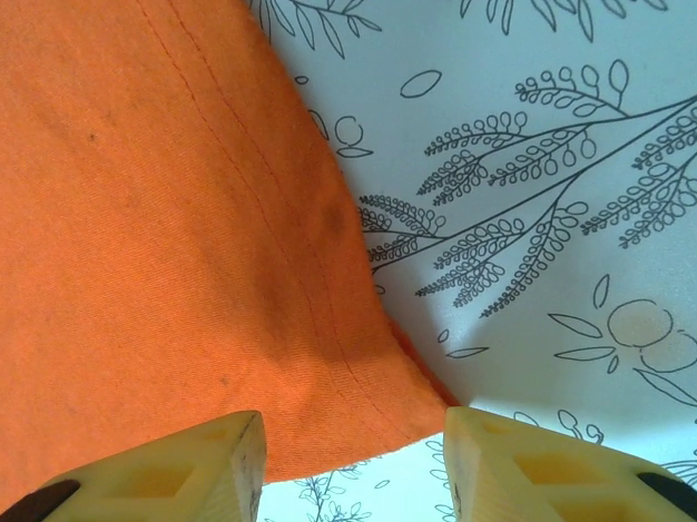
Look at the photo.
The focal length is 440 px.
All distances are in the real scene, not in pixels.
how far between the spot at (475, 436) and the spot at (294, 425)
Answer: 5.6 cm
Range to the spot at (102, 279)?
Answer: 12.4 cm
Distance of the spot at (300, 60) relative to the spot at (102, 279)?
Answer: 8.5 cm
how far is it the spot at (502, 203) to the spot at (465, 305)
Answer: 2.3 cm
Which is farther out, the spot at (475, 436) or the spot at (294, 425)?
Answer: The spot at (294, 425)
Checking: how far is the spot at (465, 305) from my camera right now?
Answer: 9.2 cm
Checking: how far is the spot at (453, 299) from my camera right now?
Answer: 9.2 cm
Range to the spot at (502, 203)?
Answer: 8.2 cm
